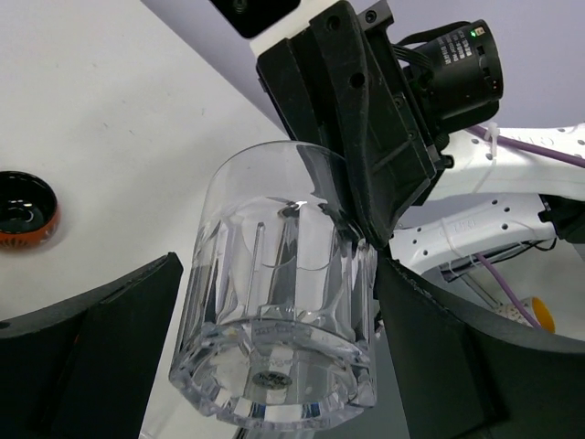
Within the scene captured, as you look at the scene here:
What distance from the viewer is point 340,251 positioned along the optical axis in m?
0.119

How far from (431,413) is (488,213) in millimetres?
413

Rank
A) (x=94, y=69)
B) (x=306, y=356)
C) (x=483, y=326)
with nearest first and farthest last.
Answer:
(x=483, y=326) → (x=306, y=356) → (x=94, y=69)

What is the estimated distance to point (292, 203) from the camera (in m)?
0.120

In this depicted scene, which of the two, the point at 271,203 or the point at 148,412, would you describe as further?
the point at 148,412

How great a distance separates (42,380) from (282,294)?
2.22 inches

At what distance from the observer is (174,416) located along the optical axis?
0.404 metres

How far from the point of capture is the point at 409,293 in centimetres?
10.8

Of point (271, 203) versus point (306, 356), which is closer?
point (306, 356)

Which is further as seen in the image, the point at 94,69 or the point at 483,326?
the point at 94,69

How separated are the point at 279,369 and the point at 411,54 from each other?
222 millimetres

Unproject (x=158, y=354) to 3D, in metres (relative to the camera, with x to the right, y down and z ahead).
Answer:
(-0.048, 0.048, 0.129)

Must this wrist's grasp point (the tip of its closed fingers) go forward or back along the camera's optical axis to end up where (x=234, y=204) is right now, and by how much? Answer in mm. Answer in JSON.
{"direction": "back", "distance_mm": 23}

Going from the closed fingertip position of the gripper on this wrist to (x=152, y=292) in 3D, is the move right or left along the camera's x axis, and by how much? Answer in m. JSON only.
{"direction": "left", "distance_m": 0.042}

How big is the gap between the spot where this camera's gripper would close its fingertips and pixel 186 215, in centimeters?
41.3

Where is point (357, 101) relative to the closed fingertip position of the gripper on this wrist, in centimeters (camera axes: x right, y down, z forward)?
(3.5, -7.0, 0.6)

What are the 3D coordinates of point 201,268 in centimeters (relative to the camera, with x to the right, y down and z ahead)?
(-2.9, 1.5, 11.7)

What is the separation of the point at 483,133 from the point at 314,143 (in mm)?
239

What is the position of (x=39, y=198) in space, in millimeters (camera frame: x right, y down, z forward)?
(-280, -25, 393)

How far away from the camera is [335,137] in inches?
6.39

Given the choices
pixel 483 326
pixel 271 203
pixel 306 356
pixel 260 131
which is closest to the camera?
pixel 483 326

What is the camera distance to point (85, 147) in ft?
1.612

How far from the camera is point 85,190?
0.464 meters

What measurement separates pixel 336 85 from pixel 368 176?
50 mm

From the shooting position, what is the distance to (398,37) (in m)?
0.608

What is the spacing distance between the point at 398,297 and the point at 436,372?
3.5 centimetres

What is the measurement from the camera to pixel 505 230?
1.391 ft
